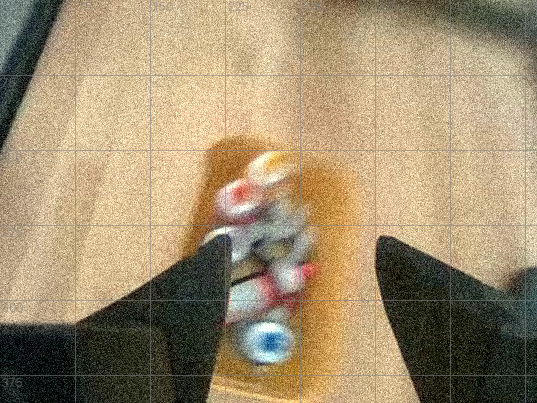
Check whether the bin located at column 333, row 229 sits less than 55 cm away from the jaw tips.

yes

